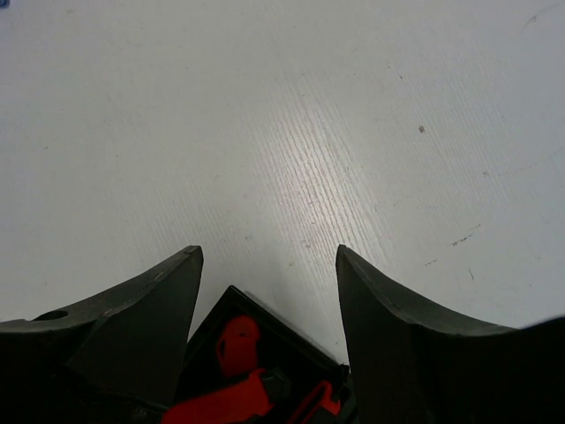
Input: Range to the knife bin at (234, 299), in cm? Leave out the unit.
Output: 24.3
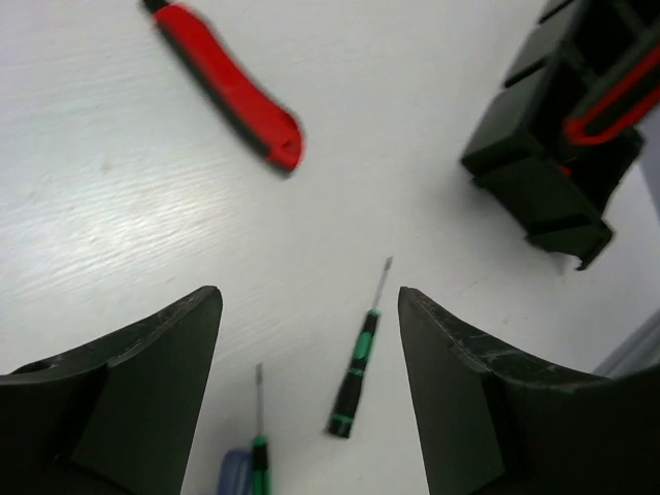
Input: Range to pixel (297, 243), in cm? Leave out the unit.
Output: 31.1
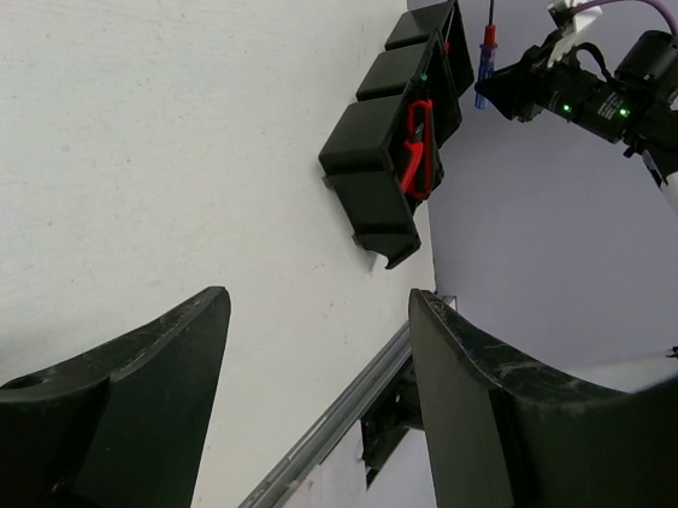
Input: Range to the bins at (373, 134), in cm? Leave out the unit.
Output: 46.9
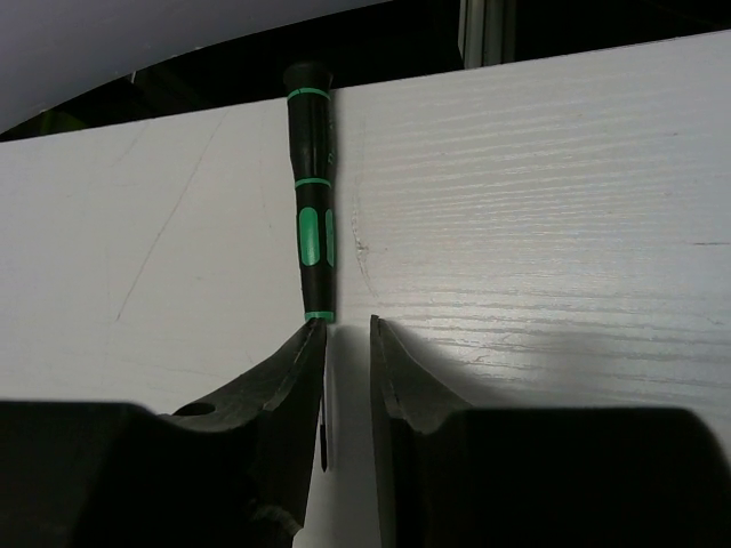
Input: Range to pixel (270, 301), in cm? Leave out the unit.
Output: 16.8
